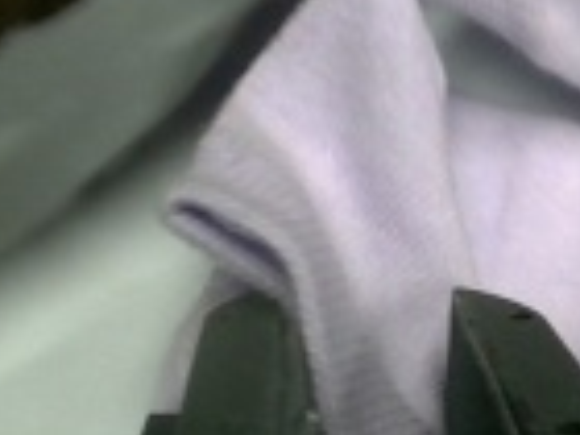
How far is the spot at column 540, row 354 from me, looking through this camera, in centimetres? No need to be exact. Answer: About 8 cm.
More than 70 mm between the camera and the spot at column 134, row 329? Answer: Yep
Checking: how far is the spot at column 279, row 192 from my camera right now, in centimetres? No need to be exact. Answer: Roughly 9 cm.
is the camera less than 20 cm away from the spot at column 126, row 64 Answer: Yep
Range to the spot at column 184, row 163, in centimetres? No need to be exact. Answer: The spot at column 184, row 163 sits about 13 cm away.
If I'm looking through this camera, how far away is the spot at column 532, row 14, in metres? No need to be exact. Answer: The depth is 0.11 m.
